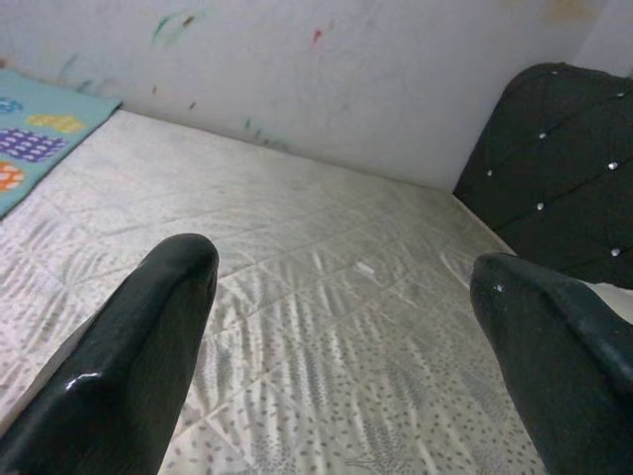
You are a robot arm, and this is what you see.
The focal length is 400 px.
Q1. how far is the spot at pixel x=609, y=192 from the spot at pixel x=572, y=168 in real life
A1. About 13.0 cm.

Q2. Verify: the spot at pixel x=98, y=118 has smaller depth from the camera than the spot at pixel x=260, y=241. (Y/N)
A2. N.

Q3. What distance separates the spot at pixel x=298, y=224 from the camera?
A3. About 91.9 cm.

